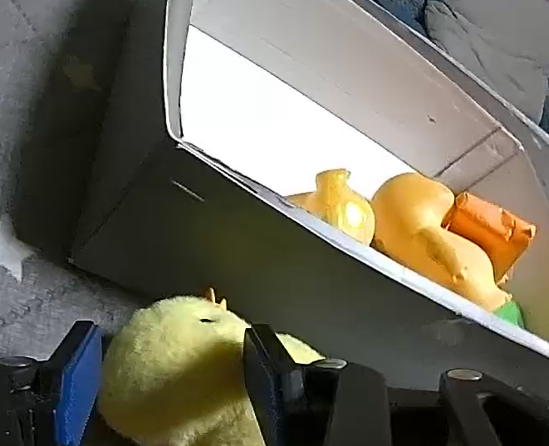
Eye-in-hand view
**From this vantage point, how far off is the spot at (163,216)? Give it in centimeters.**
18.3 centimeters

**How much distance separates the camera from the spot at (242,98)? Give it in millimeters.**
330 millimeters

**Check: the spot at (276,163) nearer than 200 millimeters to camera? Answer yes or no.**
no

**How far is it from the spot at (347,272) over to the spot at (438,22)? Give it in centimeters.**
198.8 centimeters

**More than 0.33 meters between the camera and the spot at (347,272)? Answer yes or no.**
no

